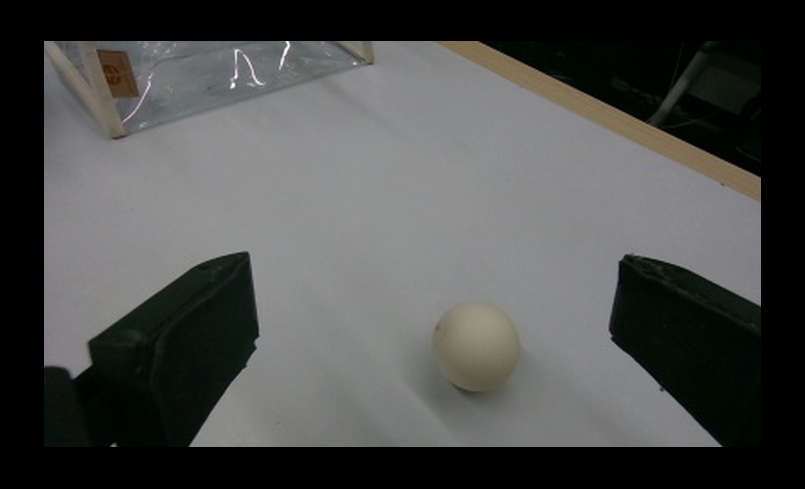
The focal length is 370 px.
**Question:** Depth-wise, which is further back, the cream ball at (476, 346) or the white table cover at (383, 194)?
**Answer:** the white table cover

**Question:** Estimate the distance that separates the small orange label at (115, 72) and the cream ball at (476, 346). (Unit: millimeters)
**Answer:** 311 millimeters

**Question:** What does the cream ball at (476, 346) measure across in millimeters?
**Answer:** 37 millimeters

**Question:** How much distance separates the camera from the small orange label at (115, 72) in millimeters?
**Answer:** 264 millimeters

